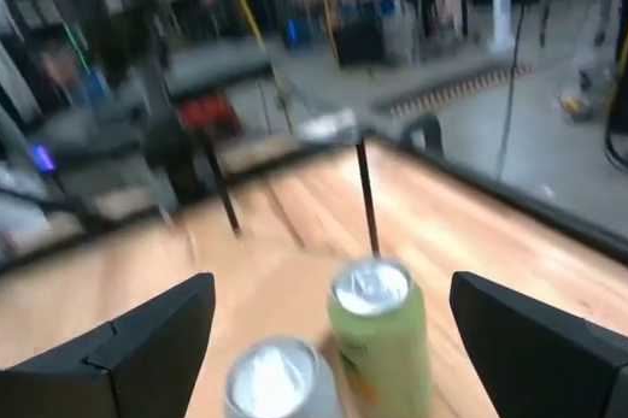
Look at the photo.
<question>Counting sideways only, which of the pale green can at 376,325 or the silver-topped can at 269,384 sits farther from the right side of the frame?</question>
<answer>the silver-topped can</answer>
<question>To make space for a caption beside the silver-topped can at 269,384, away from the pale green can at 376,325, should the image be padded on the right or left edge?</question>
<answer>left</answer>
